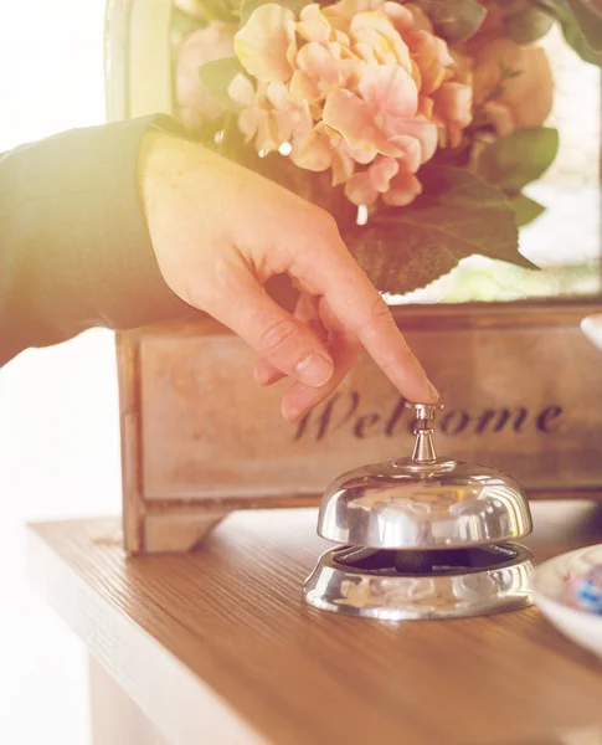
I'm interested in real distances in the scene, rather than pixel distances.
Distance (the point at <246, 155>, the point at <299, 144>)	2.8 cm
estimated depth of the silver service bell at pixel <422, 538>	60.4 cm
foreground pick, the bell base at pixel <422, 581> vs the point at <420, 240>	the bell base at pixel <422, 581>
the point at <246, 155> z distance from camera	71.9 cm
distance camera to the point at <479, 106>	73.0 cm
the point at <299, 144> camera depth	70.4 cm
